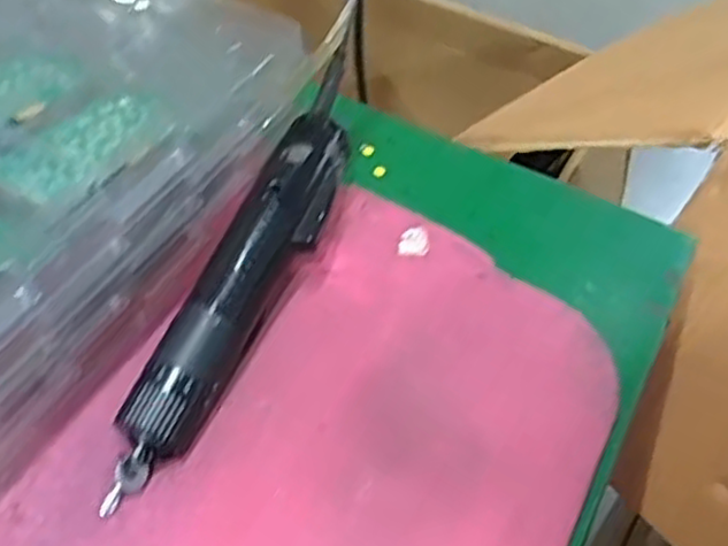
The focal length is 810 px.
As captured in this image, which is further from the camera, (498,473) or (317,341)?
(317,341)

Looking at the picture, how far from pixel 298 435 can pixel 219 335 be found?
5.9 centimetres

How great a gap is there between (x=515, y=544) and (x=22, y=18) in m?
0.390

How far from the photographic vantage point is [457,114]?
4.155ft

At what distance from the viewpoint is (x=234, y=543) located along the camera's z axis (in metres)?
0.340

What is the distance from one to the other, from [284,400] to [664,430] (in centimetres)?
29.9

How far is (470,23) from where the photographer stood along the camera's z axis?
1110mm

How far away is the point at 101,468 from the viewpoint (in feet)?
1.165

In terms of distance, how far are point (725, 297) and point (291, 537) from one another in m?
0.327

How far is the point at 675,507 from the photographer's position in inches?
21.76

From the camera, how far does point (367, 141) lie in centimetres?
52.9

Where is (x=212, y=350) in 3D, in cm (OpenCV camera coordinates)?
(-7.0, 3.5, 37.0)

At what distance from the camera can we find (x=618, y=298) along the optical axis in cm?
45.3

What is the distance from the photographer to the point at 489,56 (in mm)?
1140

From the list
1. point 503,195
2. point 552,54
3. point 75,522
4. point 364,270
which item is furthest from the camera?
point 552,54

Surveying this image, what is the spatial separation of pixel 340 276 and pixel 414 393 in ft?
0.265

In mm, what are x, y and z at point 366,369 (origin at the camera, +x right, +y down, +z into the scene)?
(1, 48, 401)

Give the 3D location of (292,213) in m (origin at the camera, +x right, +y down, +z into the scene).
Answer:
(-0.036, -0.030, 0.409)

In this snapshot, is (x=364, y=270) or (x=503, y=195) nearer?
(x=364, y=270)

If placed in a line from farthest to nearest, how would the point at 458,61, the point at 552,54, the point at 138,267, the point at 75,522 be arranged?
the point at 458,61
the point at 552,54
the point at 138,267
the point at 75,522

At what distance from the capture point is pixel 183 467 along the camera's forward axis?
0.360 metres

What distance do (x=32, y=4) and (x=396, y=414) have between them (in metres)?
0.316
